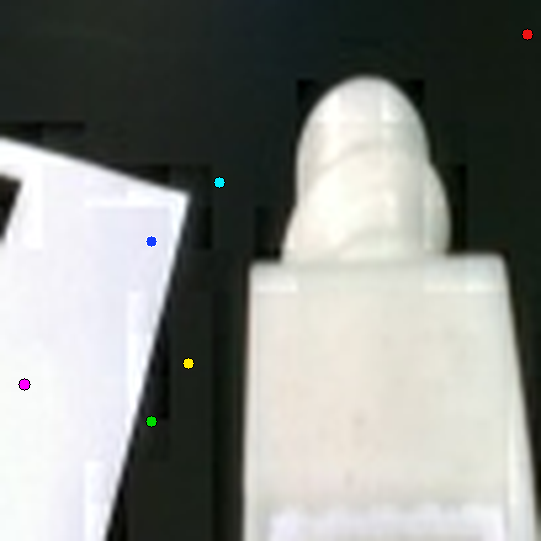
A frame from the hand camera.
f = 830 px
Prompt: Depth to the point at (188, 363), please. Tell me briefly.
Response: The depth is 0.237 meters.

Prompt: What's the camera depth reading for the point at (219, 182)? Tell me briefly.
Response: Somewhere near 0.264 meters.

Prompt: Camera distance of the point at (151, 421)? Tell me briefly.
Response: The point at (151, 421) sits about 0.230 meters away.

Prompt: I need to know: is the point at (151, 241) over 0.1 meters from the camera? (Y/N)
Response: Y

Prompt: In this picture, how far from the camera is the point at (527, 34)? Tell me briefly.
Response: I'd estimate 0.291 meters.

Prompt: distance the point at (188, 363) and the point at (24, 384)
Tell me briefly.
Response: Straight line: 0.044 meters.

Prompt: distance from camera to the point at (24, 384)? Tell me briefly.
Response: Roughly 0.235 meters.

